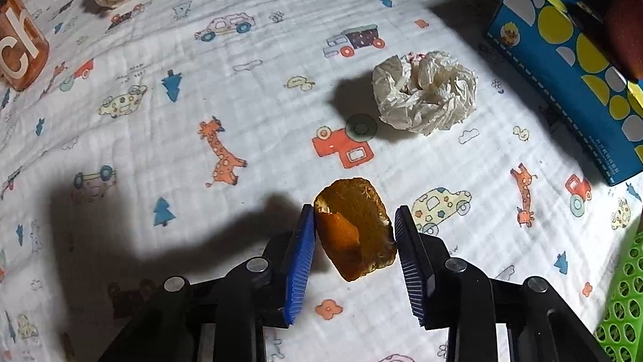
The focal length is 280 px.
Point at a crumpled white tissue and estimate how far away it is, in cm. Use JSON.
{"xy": [425, 92], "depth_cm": 16.2}
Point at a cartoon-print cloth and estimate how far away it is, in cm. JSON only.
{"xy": [217, 88], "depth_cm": 18.7}
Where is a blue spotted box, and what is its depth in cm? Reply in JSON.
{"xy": [582, 70], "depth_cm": 17.7}
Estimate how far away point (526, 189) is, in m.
0.186
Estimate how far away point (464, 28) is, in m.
0.262
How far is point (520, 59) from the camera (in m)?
0.238
